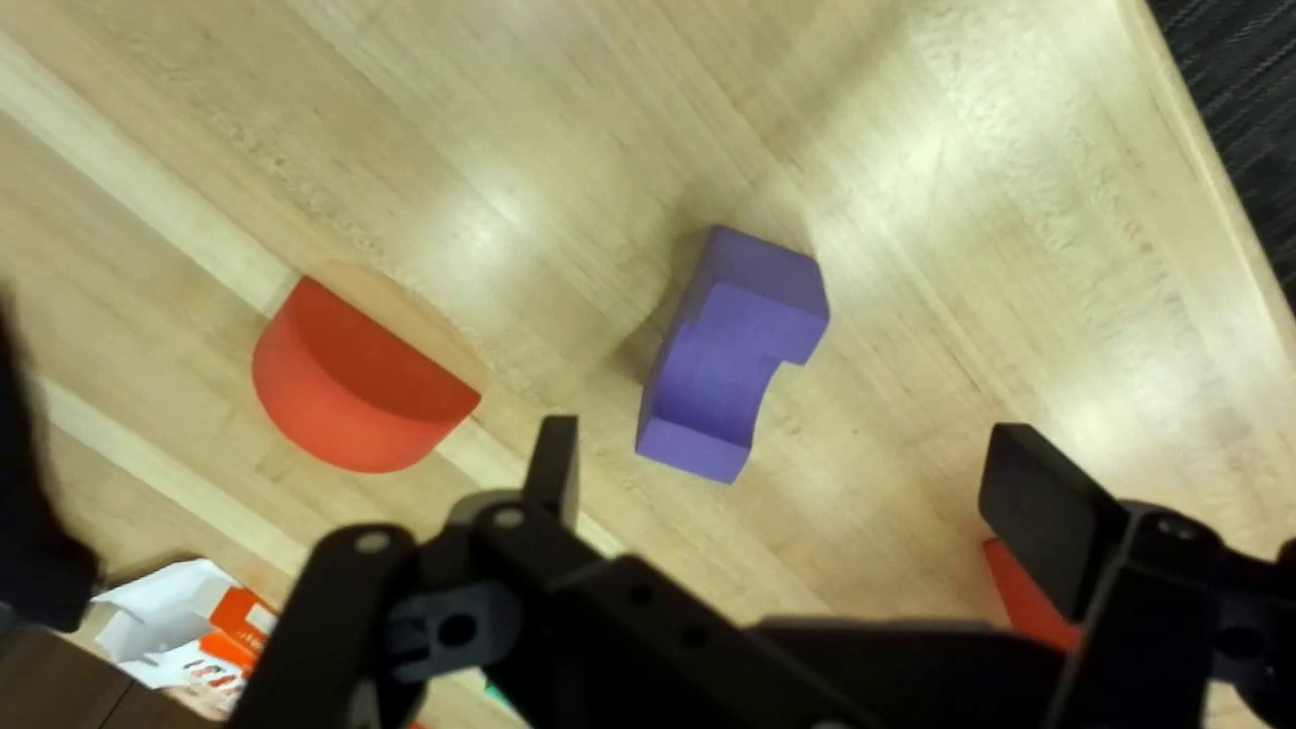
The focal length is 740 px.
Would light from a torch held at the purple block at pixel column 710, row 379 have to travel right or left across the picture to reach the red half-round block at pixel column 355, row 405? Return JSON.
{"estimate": "left"}
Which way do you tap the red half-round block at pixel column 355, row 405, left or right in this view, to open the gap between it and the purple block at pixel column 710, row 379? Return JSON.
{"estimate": "left"}
